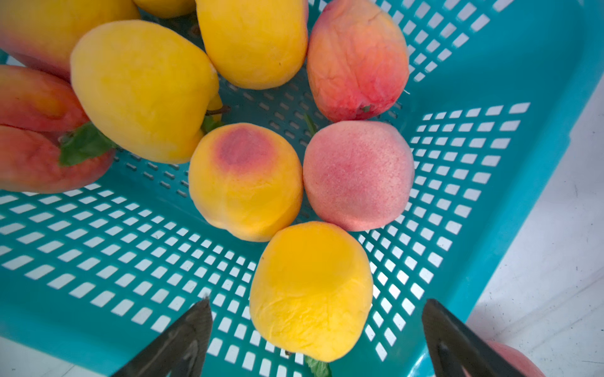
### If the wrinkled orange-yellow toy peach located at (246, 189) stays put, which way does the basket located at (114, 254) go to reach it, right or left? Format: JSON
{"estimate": "right"}

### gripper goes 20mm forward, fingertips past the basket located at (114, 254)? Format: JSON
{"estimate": false}

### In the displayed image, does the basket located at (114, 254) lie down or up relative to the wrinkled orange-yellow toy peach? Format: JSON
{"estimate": "down"}

